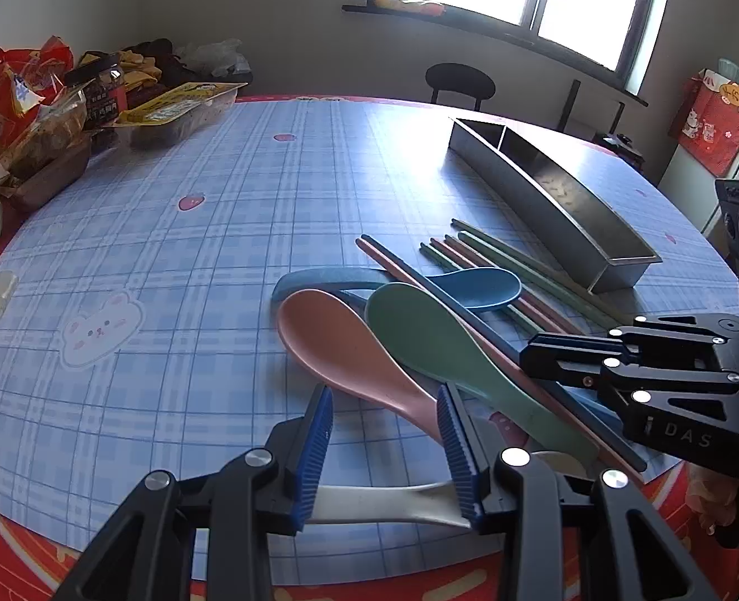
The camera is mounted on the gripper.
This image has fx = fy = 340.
Prompt: How far is the surface at (233, 380) located from the surface at (600, 158)? A rough figure will do. Reply in plain English.
Response: roughly 30 in

Prompt: Am I right that the surface at (601, 477) is closer to the camera than the surface at (618, 449), or not?
Response: Yes.

Prompt: From where this photo was taken, how far away is the surface at (600, 158)? A rough figure will do. Reply in plain English.
Response: Its depth is about 22 in.

Prompt: Can you tell how far the surface at (180, 446) is from the camera? A rough figure will do. Reply in plain English.
Response: It's 5 in away.

Prompt: how far apart the surface at (180, 446) and the surface at (425, 57)
A rough figure will do. Reply in plain English.
Response: It comes to 54 in.

